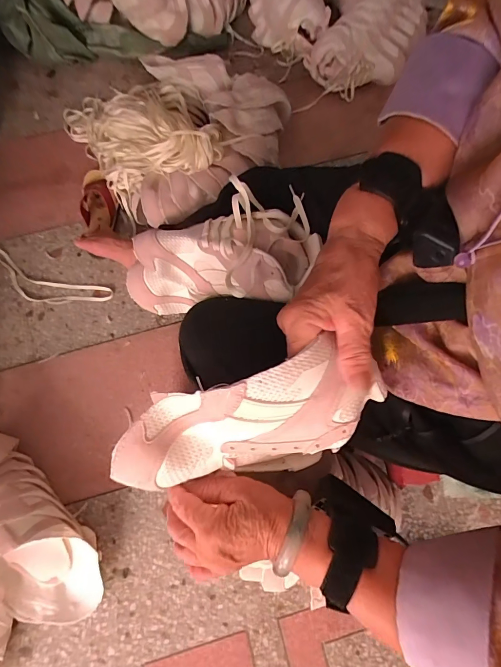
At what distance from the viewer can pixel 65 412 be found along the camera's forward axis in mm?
781

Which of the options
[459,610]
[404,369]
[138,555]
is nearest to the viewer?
[459,610]

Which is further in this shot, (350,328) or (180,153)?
(180,153)

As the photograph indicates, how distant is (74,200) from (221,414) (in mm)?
867

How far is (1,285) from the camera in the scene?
2.802 ft

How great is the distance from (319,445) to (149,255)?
0.997 ft

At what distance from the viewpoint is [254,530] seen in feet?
0.925

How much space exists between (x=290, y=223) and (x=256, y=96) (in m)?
0.582

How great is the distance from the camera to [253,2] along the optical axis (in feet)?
3.607

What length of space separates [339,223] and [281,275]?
0.553ft

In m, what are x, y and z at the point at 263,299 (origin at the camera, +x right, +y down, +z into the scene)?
(0.016, -0.043, 0.458)

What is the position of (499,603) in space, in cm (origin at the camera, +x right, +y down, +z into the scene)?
(15.4, 16.8, 22.6)

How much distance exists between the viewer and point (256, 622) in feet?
2.163

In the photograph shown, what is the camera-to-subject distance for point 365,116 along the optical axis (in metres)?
1.068

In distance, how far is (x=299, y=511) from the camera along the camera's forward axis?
29.5cm

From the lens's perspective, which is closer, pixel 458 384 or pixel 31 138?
pixel 458 384

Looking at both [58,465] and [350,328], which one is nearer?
[350,328]

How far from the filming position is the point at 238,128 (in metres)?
0.806

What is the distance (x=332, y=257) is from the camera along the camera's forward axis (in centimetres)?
26.0

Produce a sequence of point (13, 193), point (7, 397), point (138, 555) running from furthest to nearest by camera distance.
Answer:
1. point (13, 193)
2. point (7, 397)
3. point (138, 555)

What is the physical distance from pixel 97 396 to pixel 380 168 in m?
0.714

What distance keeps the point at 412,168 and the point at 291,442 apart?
0.224m

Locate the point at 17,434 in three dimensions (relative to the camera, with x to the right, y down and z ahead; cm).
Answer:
(-48.6, 21.0, 76.0)
